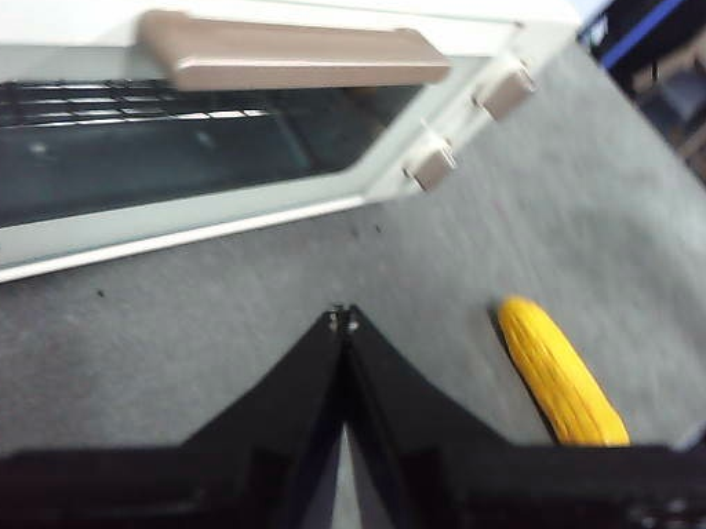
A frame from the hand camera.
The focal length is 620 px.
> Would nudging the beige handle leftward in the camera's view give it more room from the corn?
yes
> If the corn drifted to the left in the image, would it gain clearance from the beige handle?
no
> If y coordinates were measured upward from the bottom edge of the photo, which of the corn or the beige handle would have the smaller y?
the corn
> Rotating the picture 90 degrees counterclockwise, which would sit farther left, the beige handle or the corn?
the beige handle
